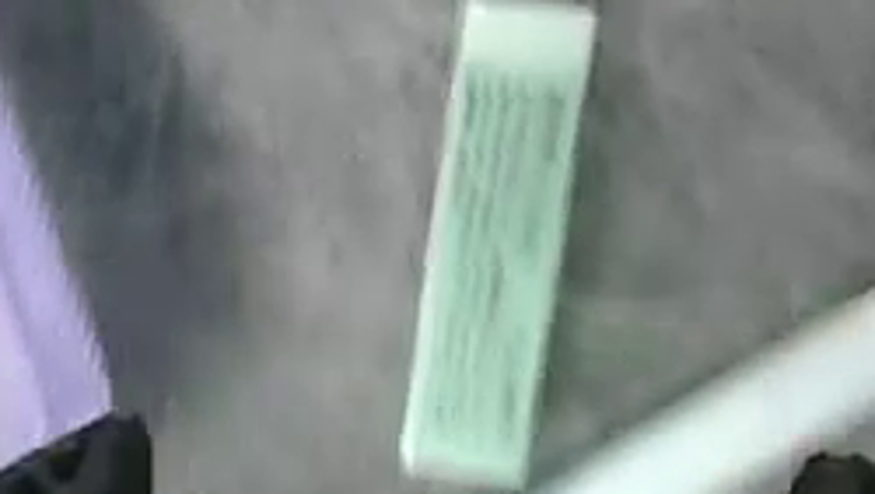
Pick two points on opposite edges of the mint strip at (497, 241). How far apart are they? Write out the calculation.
True span ≈ 1.7 cm
Opposite edges: (427, 232), (565, 250)
Apparent span = √((565 − 427)² + (250 − 232)²) = 139 px
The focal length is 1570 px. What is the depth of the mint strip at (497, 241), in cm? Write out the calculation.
Distance from the camera = focal length × true span / apparent span = 1570 × 1.7 / 139 = 19.2 cm
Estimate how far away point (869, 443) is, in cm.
20.6
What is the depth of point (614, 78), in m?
0.204
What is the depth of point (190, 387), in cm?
21.1
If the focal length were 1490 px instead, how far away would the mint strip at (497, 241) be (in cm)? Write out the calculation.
Distance from the camera = focal length × true span / apparent span = 1490 × 1.7 / 139 = 18.2 cm
